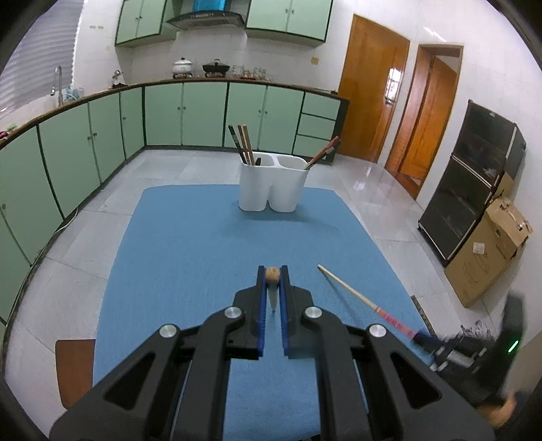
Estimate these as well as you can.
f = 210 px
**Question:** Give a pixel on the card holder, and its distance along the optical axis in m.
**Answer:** Not in this picture

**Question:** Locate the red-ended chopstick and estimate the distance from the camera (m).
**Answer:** (365, 300), 0.338 m

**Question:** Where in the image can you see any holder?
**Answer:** (273, 190)

